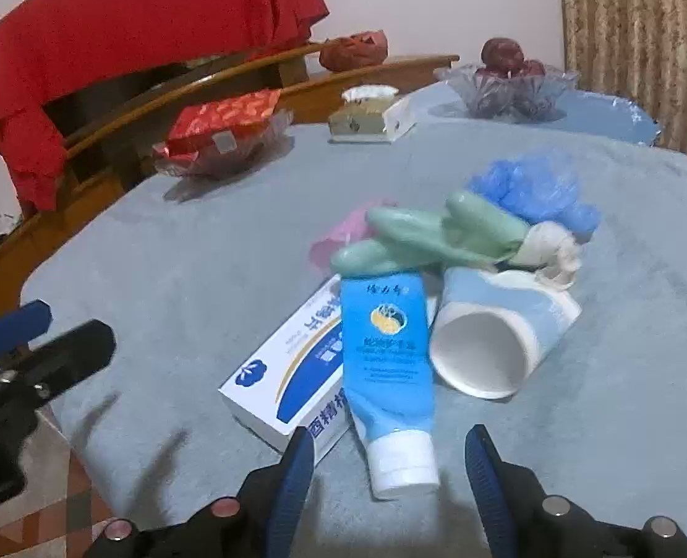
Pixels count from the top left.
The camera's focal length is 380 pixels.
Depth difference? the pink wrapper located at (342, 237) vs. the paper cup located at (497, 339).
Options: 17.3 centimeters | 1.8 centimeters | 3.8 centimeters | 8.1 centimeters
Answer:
8.1 centimeters
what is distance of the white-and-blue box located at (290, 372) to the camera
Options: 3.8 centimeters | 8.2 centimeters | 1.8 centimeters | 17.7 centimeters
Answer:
17.7 centimeters
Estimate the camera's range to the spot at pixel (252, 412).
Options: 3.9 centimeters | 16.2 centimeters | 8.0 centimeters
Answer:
16.2 centimeters
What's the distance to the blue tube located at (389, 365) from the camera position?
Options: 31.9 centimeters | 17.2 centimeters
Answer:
17.2 centimeters
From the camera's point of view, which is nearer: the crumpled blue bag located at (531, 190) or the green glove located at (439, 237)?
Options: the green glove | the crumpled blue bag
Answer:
the green glove
